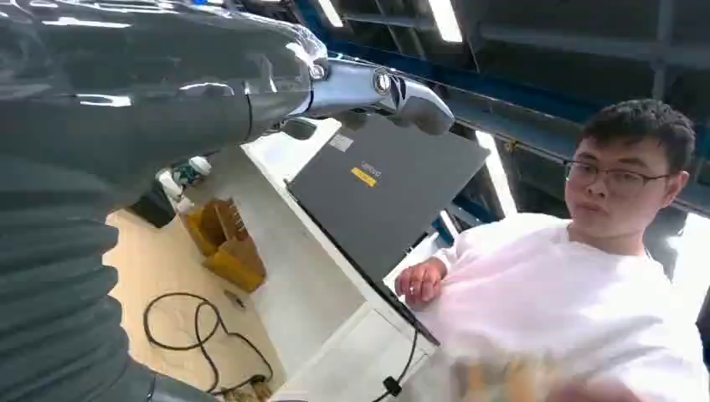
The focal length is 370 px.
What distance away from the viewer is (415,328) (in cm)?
55.4

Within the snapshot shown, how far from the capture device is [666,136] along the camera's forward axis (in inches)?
21.01

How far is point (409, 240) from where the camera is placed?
0.497m
